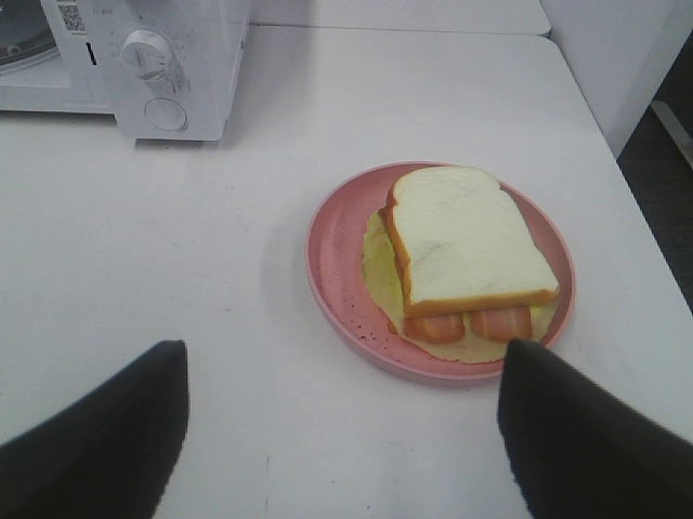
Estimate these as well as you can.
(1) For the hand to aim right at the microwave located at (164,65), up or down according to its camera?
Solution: up
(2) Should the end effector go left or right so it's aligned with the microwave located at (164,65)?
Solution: left
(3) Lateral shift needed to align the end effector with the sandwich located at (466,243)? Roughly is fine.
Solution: 9 cm to the right
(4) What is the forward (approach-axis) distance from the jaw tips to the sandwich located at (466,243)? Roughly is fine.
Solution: 27 cm
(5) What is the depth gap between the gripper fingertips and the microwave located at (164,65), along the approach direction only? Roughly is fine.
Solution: 35 cm
